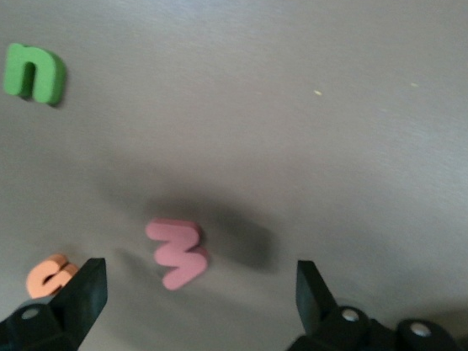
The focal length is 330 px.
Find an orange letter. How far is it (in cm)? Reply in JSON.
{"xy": [50, 275], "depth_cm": 16.7}
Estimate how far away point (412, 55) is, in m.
0.15
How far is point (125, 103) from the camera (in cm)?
15.6
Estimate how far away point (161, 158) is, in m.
0.16
